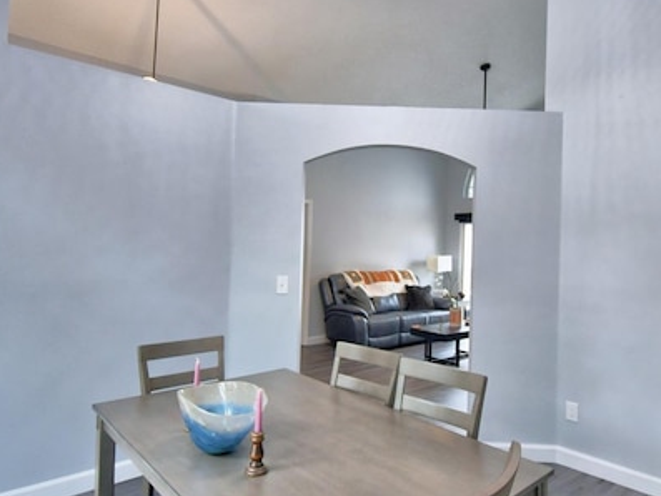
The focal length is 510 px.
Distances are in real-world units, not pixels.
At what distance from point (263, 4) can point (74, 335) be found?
10.4 ft

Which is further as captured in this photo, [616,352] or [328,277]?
[328,277]

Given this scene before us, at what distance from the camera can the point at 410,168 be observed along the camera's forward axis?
29.3 feet

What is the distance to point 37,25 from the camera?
173 inches

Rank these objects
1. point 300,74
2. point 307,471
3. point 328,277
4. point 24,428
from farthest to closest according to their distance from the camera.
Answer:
point 328,277
point 300,74
point 24,428
point 307,471

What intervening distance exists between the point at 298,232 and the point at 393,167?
560cm

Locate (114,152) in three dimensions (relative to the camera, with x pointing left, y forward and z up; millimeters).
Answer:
(1175, 2931, 530)

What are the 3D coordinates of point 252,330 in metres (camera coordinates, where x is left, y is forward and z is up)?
(0.49, 3.36, -0.53)

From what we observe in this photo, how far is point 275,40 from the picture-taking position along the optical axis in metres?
4.91

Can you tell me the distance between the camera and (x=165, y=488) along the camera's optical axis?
140cm

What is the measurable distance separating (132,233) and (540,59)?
4554mm

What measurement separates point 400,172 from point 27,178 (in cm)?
675

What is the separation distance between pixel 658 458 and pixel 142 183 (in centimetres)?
332

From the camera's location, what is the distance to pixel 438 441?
1626 millimetres

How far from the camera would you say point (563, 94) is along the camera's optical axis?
3160 mm

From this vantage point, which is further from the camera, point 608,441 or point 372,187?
point 372,187

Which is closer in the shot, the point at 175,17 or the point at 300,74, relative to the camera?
the point at 175,17

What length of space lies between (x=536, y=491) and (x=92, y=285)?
243 cm

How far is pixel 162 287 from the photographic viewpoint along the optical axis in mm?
3124

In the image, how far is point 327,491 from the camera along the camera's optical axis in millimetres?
1313

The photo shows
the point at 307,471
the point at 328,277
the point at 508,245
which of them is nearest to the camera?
the point at 307,471

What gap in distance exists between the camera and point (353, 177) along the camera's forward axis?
8047 mm

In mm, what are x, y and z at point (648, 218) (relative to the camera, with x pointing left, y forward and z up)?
(-1841, 2764, 168)
